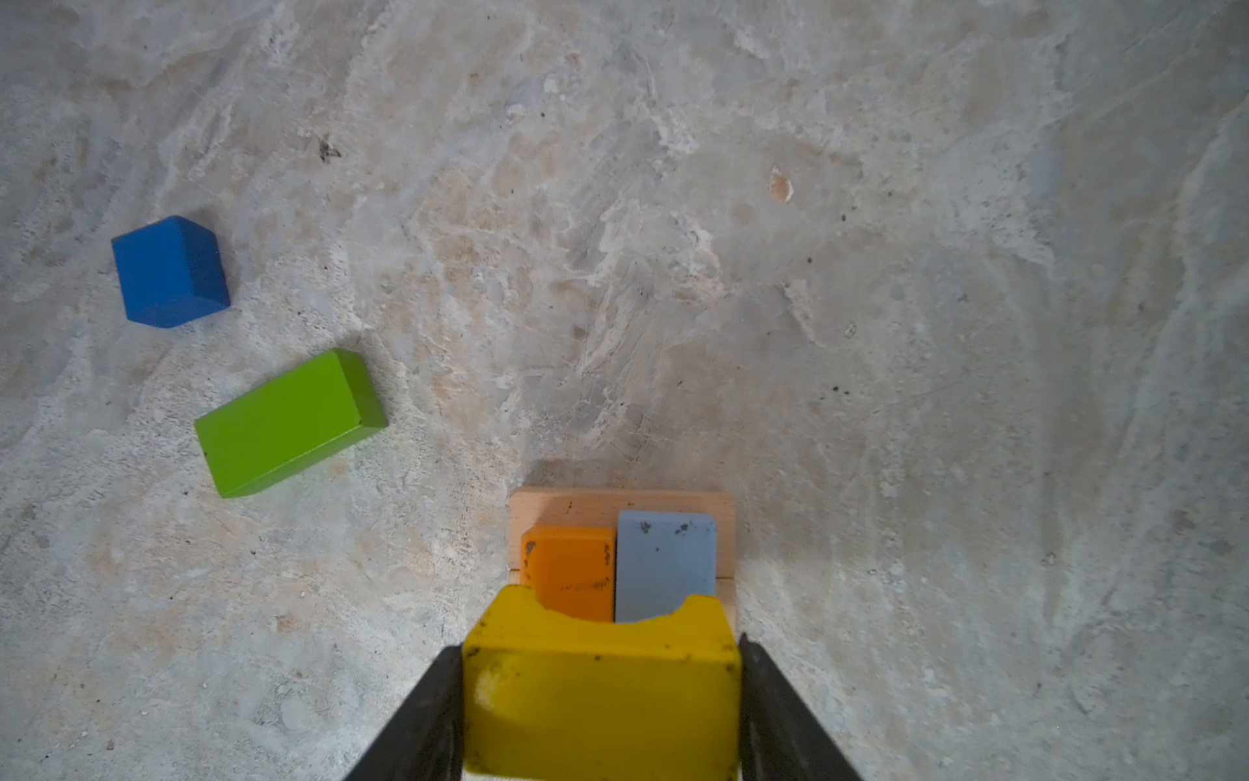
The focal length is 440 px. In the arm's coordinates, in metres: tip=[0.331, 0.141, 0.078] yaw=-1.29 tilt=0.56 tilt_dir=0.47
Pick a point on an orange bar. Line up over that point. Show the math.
Orange bar: at (566, 554)
Going straight down, the gripper lands at: (598, 670)
Gap right in the picture ≈ -0.014 m
Gap up in the picture ≈ 0.016 m
Picture right, in the arm's axes = (cos(yaw), sin(yaw)) = (cos(-1.29), sin(-1.29)) = (0.277, -0.961)
Picture up, in the arm's axes = (-sin(yaw), cos(yaw)) = (0.961, 0.277)
Move = gap right * picture right + gap up * picture up = -0.014 * (0.277, -0.961) + 0.016 * (0.961, 0.277) = (0.011, 0.018) m
New position = tip + move = (0.331, 0.141) + (0.011, 0.018) = (0.342, 0.159) m
Distance to move = sqrt(0.011^2 + 0.018^2) = 0.021 m
Lined up before moving (within 0.02 m)? 0.021 >= 0.02, so no
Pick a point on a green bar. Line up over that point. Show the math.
Green bar: at (309, 413)
Going straight down, the gripper lands at: (598, 670)
Gap right in the picture ≈ -0.108 m
Gap up in the picture ≈ 0.057 m
Picture right, in the arm's axes = (cos(yaw), sin(yaw)) = (cos(-1.29), sin(-1.29)) = (0.277, -0.961)
Picture up, in the arm's axes = (-sin(yaw), cos(yaw)) = (0.961, 0.277)
Move = gap right * picture right + gap up * picture up = -0.108 * (0.277, -0.961) + 0.057 * (0.961, 0.277) = (0.025, 0.120) m
New position = tip + move = (0.331, 0.141) + (0.025, 0.120) = (0.356, 0.261) m
Distance to move = sqrt(0.025^2 + 0.120^2) = 0.123 m
Lined up before moving (within 0.02 m)? 0.123 >= 0.02, so no
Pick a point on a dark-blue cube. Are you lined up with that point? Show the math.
Dark-blue cube: at (166, 256)
Going straight down, the gripper lands at: (598, 670)
Gap right in the picture ≈ -0.166 m
Gap up in the picture ≈ 0.113 m
Picture right, in the arm's axes = (cos(yaw), sin(yaw)) = (cos(-1.29), sin(-1.29)) = (0.277, -0.961)
Picture up, in the arm's axes = (-sin(yaw), cos(yaw)) = (0.961, 0.277)
Move = gap right * picture right + gap up * picture up = -0.166 * (0.277, -0.961) + 0.113 * (0.961, 0.277) = (0.063, 0.191) m
New position = tip + move = (0.331, 0.141) + (0.063, 0.191) = (0.394, 0.332) m
Distance to move = sqrt(0.063^2 + 0.191^2) = 0.201 m
Lined up (within 0.02 m)? 0.201 >= 0.02, so no
